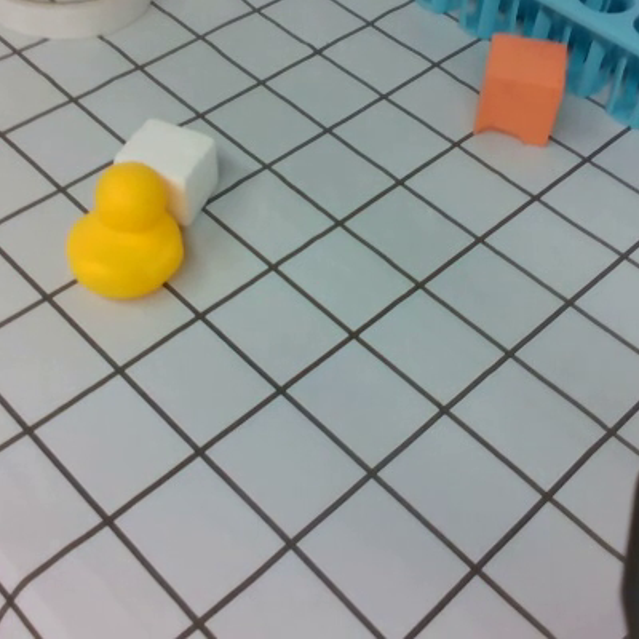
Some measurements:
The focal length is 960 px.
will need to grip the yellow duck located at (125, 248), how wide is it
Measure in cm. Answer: 4.0cm.
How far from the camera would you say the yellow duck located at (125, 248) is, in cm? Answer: 38.5cm.
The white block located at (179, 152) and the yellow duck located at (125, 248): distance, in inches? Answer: 2.2in.
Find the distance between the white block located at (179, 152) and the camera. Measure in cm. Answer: 41.6cm.
